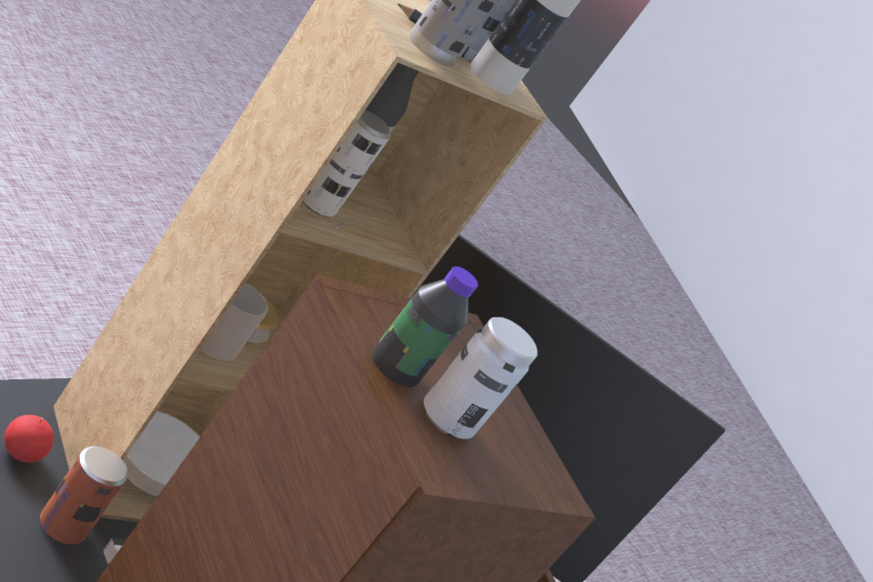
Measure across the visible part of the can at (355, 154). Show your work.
Actual size ≈ 14.1 cm
Opposite edges: (315, 213), (380, 119)
Size in pixels = sqrt((380 - 315)^2 + (213 - 119)^2) = 114 px
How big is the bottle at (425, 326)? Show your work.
Actual size ≈ 13.2 cm
Opposite edges: (386, 377), (468, 272)
Size in pixels = sqrt((468 - 386)^2 + (377 - 272)^2) = 133 px
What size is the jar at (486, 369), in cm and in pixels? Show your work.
Actual size ≈ 12.5 cm
Opposite edges: (438, 427), (521, 328)
Size in pixels = sqrt((521 - 438)^2 + (427 - 328)^2) = 129 px
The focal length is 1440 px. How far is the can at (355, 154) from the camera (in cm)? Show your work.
Depth = focal length * actual size / size in pixels = 1440 * 14.1 / 114 = 178.1 cm
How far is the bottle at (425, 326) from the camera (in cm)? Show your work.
Depth = focal length * actual size / size in pixels = 1440 * 13.2 / 133 = 142.9 cm
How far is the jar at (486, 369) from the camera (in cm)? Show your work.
Depth = focal length * actual size / size in pixels = 1440 * 12.5 / 129 = 139.5 cm
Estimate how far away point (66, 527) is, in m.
1.818
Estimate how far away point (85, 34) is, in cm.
488.4
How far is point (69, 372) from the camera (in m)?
3.470
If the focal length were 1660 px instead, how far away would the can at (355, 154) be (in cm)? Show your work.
Depth = focal length * actual size / size in pixels = 1660 * 14.1 / 114 = 205.3 cm
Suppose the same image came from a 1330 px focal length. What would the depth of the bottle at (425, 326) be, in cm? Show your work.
Depth = focal length * actual size / size in pixels = 1330 * 13.2 / 133 = 132.0 cm
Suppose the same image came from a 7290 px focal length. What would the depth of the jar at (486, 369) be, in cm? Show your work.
Depth = focal length * actual size / size in pixels = 7290 * 12.5 / 129 = 706.4 cm
